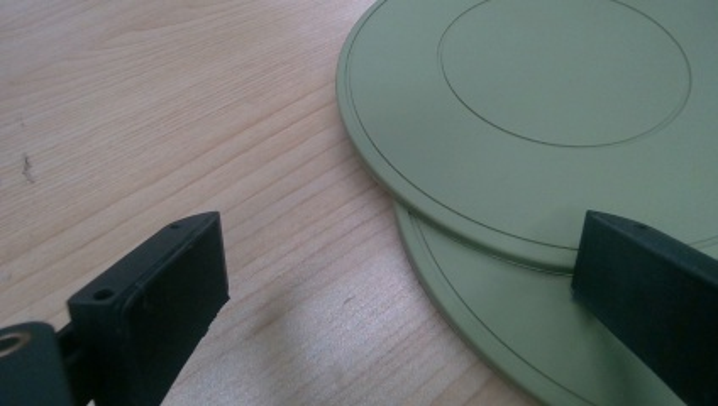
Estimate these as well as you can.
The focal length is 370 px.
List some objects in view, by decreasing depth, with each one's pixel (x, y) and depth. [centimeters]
1. green round placemat: [500, 122]; 12.2 cm
2. green round placemat: [527, 323]; 9.5 cm

